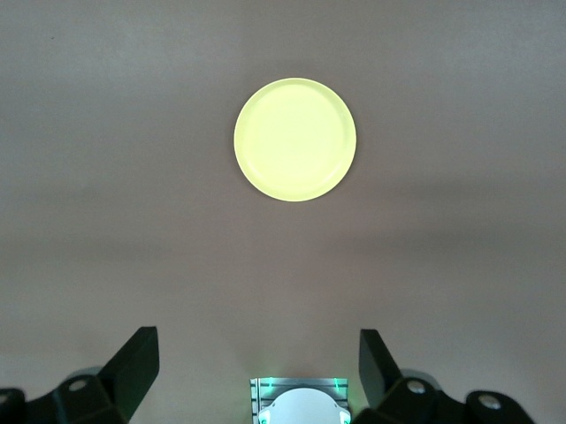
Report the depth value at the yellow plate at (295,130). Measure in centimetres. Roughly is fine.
Approximately 52 cm
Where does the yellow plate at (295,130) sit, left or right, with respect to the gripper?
Right
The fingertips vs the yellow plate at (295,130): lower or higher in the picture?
Lower
